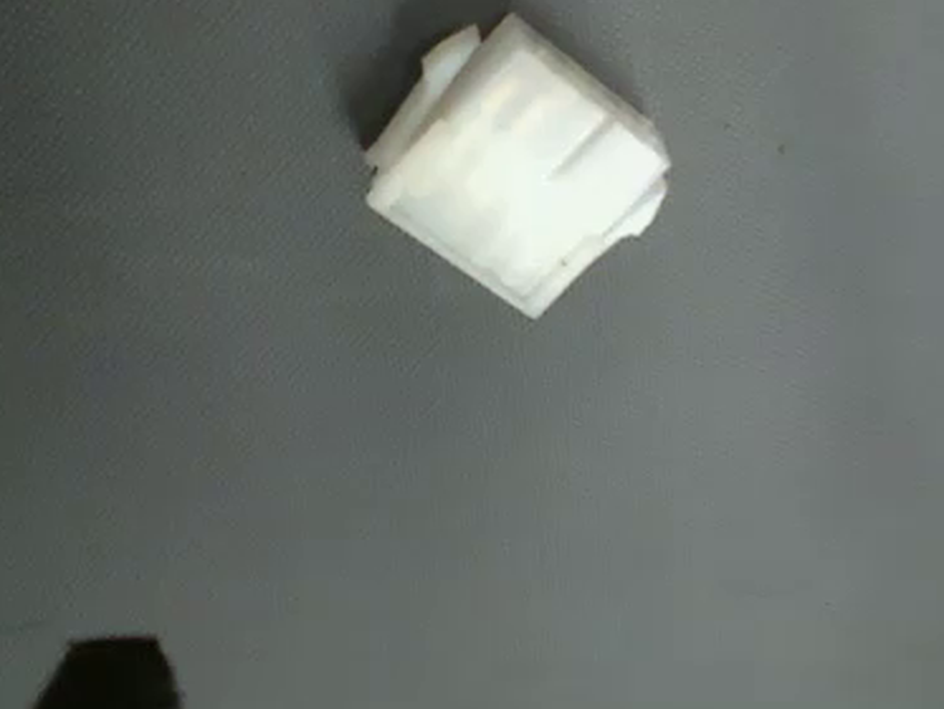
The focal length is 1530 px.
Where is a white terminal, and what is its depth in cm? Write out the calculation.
Position in the image: (515, 163)
Endpoints: (411, 89), (625, 239)
Apparent size = sqrt((625 - 411)^2 + (239 - 89)^2) = 261 px
True size: about 3.0 cm
Depth = focal length * true size / apparent size = 1530 * 3.0 / 261 = 17.6 cm
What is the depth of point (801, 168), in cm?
18.6
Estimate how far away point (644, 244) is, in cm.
18.7
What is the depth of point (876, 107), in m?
0.18
